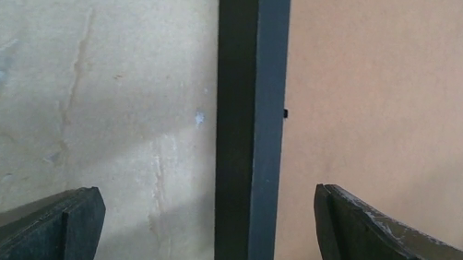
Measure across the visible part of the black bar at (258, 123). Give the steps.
Actual span ≈ 2.9 cm
Endpoints: (217, 122), (283, 124)
Apparent span = √((283 − 217)² + (124 − 122)²) = 66 px
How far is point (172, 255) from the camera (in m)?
0.186
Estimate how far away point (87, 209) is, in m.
0.131
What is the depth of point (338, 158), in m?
0.227
